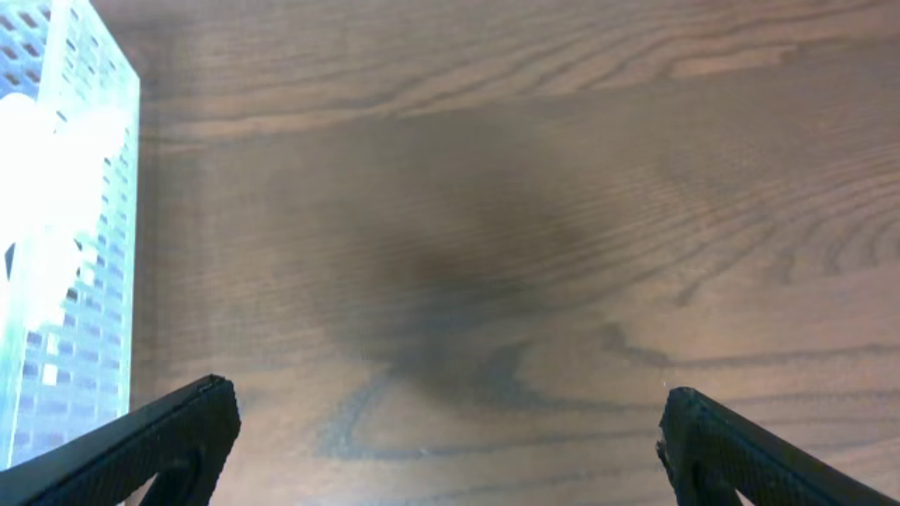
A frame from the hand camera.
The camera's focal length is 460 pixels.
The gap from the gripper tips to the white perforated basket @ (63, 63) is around 29.5 centimeters.
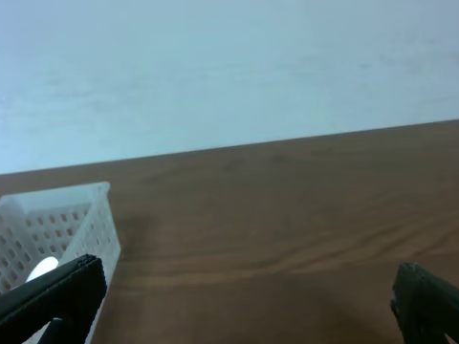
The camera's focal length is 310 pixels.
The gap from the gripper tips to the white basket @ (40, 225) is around 34.4 centimeters.
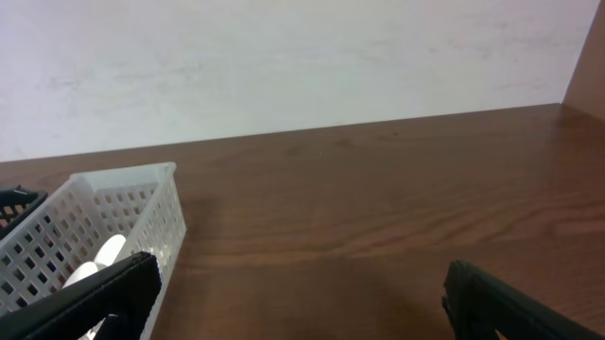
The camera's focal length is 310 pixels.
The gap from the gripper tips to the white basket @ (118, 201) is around 32.6 centimeters.
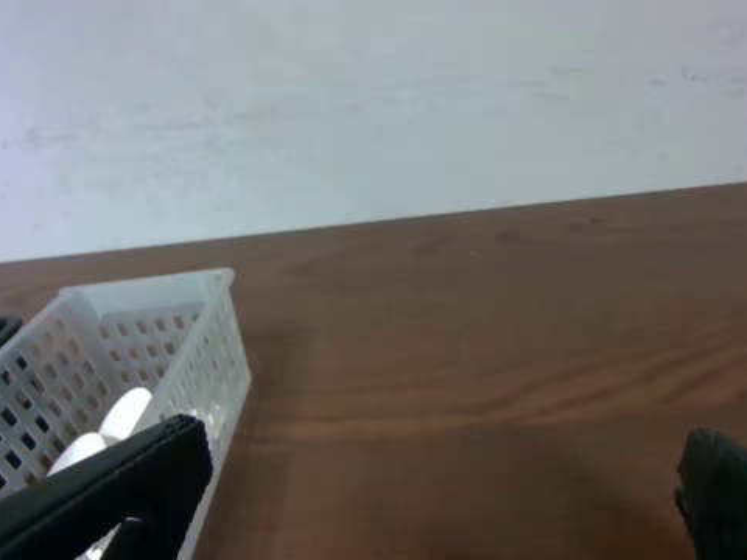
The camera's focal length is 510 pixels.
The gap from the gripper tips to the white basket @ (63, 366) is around 33.7 centimeters.
